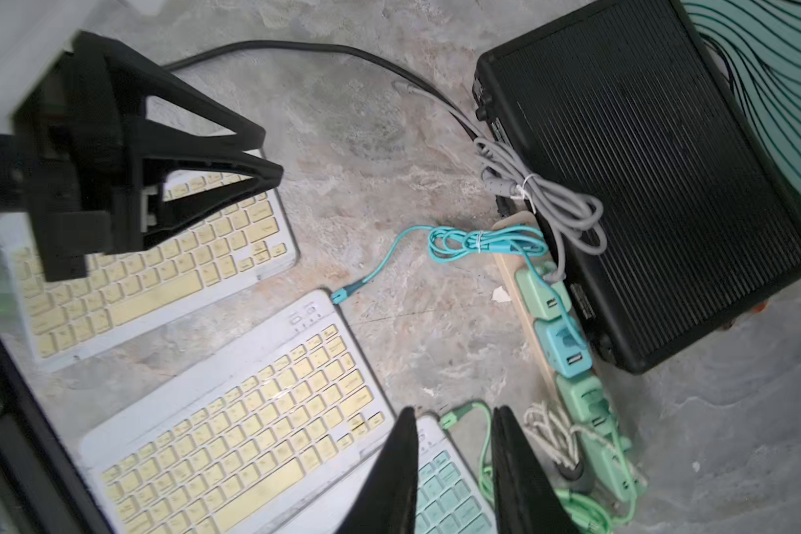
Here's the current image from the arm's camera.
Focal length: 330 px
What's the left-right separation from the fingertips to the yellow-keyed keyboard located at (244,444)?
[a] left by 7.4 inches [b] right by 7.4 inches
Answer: a
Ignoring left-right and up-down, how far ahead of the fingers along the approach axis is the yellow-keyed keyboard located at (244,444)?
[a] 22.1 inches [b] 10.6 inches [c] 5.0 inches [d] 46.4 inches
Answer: c
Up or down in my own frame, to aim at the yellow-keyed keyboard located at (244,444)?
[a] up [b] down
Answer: b
